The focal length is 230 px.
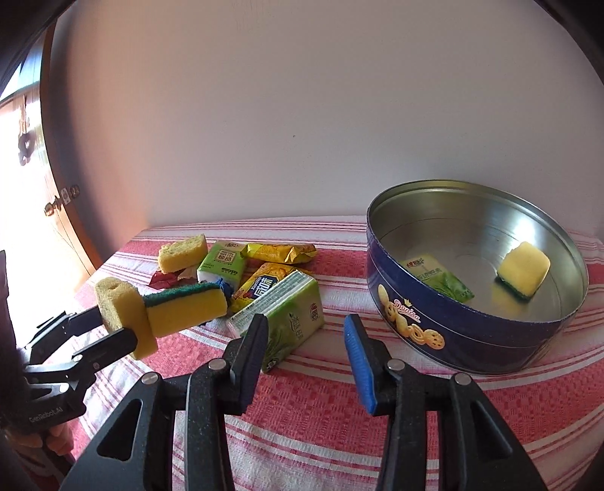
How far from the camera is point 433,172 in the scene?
0.939 feet

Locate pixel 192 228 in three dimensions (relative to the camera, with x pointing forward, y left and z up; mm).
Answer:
(432, 226, 60)

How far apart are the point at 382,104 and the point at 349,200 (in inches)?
6.28

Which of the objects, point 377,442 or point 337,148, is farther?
point 337,148

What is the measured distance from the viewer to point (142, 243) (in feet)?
1.419

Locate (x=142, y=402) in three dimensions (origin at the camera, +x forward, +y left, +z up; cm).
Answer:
(4.9, 5.1, -4.6)

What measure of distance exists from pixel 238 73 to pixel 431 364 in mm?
439

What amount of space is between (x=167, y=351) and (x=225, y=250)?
0.435ft

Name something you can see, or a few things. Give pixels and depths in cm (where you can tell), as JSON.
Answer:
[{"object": "yellow-green sponge", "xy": [524, 272]}, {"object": "green tissue pack", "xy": [287, 321], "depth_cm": 16.0}, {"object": "door", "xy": [64, 204]}, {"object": "blue round tin", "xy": [445, 328], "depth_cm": 12.3}, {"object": "green packet", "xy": [438, 279], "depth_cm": 17.0}]

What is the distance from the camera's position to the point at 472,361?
0.386 ft

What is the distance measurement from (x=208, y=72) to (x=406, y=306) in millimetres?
435

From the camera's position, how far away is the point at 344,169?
327 mm

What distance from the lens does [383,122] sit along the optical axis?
0.268 m

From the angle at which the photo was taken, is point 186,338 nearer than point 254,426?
No

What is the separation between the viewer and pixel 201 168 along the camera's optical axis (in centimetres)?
39.0

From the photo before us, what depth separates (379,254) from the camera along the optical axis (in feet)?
0.558

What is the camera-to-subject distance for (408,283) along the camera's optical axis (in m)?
0.141

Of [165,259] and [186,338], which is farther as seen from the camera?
[165,259]
